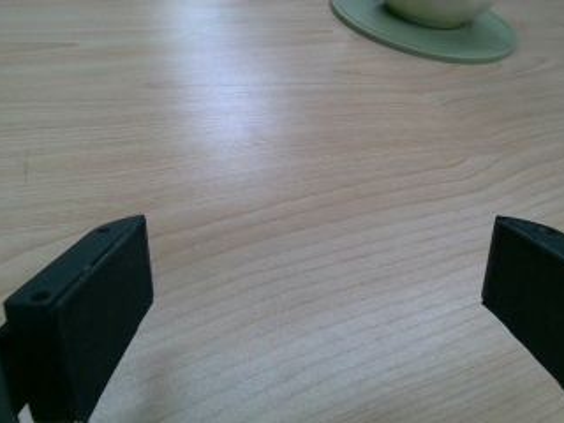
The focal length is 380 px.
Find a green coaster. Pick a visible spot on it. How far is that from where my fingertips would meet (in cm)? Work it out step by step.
Where the fingertips would meet: pixel (316, 237), depth ≈ 11.4 cm
Green coaster: pixel (480, 43), depth ≈ 29.9 cm
Ahead = object depth - fingertip depth = 29.9 - 11.4 = 18.5 cm
Right of the fingertips ≈ 14.5 cm
Down from the fingertips ≈ -14.0 cm
Total distance = √(ahead² + right² + down²) = √(18.5² + 14.5² + (-14.0)²) = 27.4 cm
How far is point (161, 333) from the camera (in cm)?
12.1
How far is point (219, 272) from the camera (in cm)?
13.9
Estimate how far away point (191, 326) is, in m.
0.124
